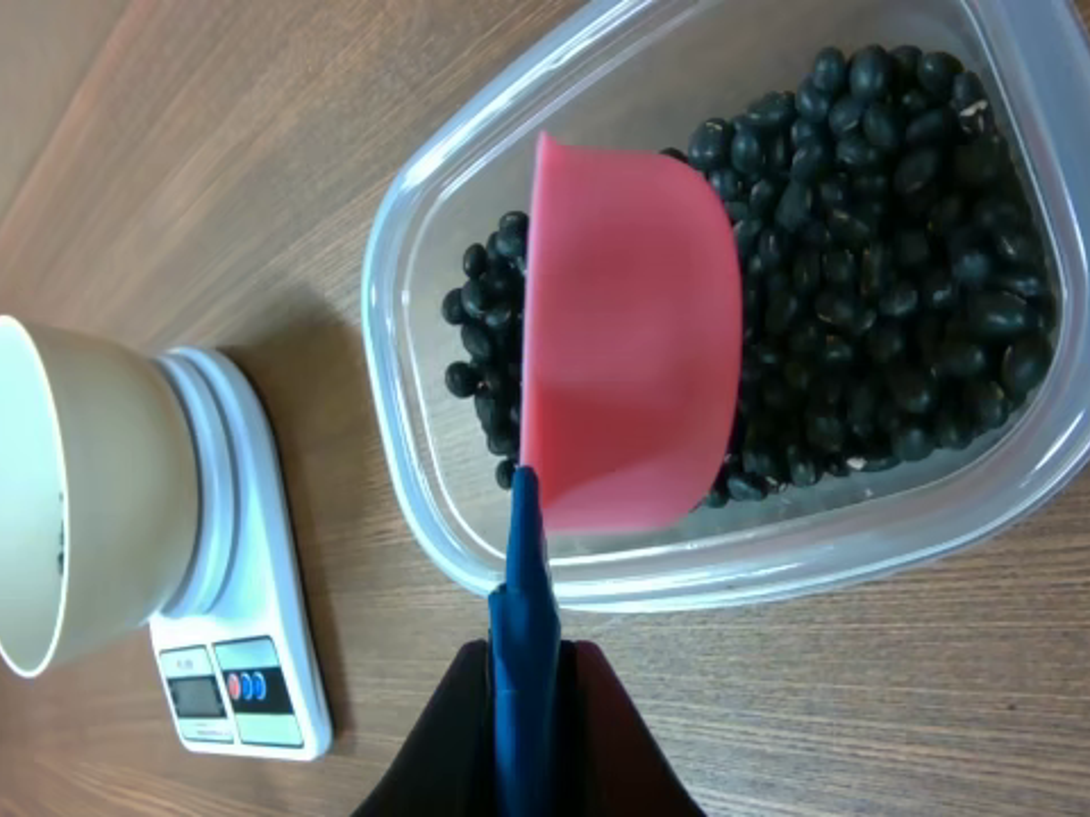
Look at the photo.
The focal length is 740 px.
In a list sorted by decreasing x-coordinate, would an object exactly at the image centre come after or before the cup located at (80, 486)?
before
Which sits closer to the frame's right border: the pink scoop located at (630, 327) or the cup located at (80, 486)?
the pink scoop
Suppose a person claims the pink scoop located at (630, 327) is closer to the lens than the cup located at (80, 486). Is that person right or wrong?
right
